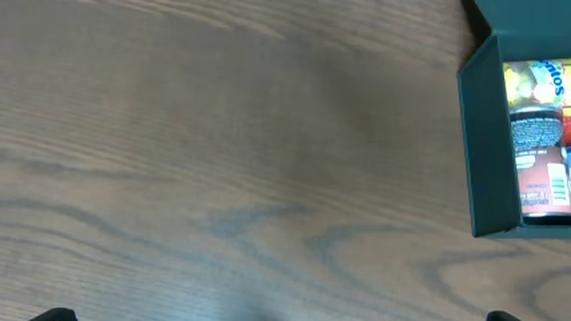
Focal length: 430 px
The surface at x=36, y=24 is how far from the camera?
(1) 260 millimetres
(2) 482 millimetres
(2)
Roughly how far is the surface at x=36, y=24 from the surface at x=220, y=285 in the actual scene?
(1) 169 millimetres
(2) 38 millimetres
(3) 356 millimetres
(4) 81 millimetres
(3)
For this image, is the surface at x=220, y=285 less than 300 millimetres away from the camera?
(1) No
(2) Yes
(1)
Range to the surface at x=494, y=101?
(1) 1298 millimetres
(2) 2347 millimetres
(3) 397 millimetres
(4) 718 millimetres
(3)
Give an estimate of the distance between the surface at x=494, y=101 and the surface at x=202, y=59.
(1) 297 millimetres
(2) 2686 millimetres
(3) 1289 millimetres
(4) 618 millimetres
(1)
